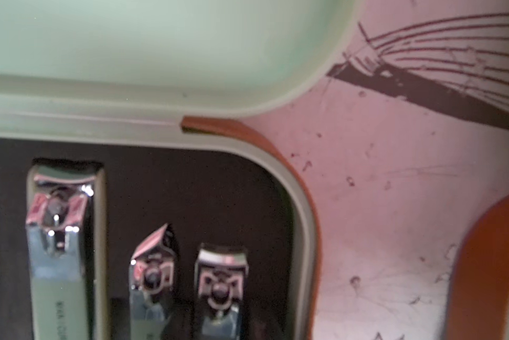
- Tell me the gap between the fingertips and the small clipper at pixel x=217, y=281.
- 1.6 cm
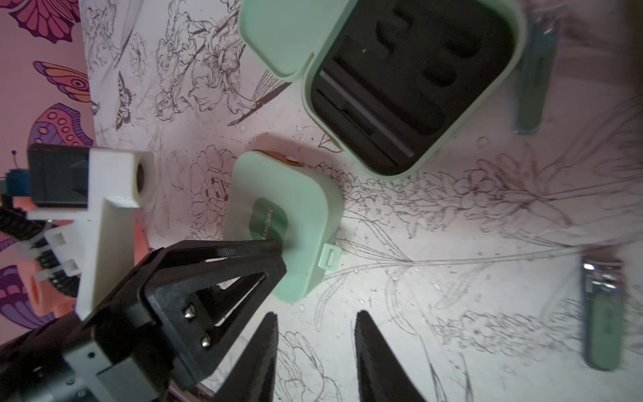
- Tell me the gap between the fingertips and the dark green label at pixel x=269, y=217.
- 11.4 cm
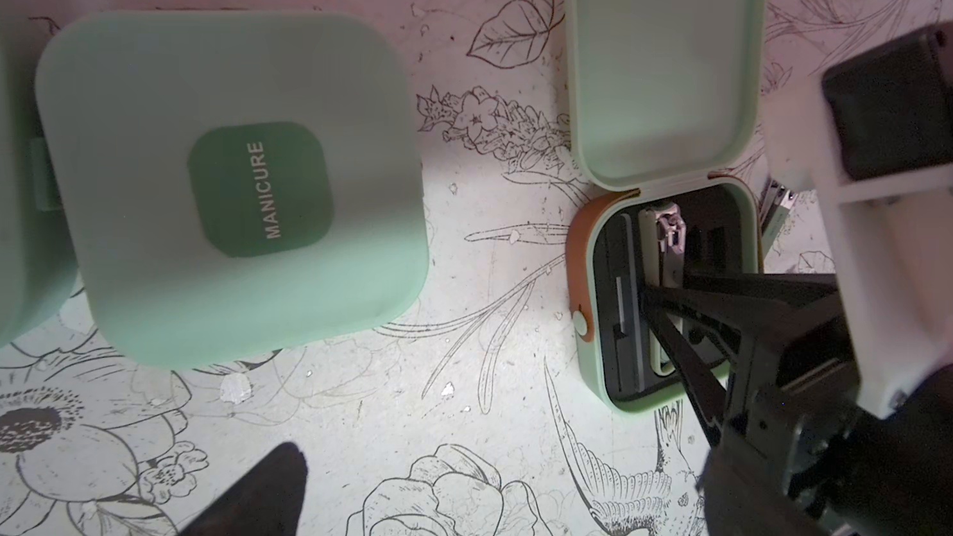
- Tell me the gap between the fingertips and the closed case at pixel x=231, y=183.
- 12.0 cm
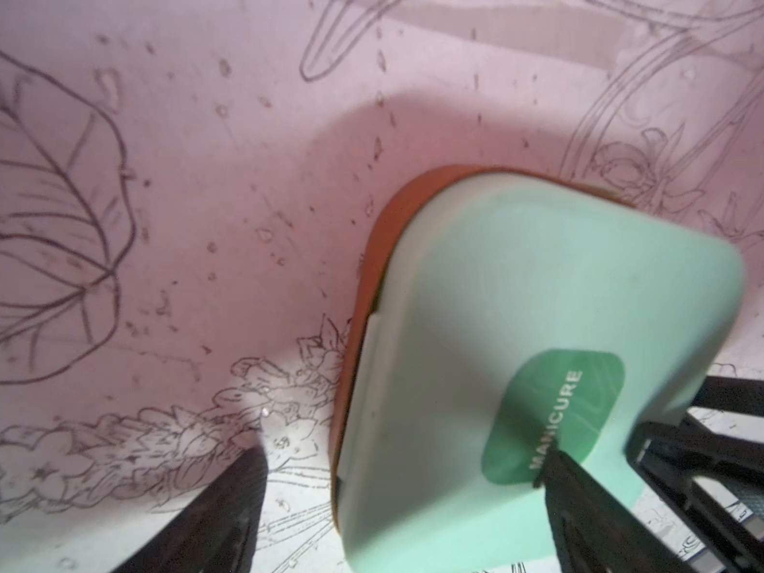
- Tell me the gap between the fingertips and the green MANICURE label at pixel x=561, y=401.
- 4.7 cm
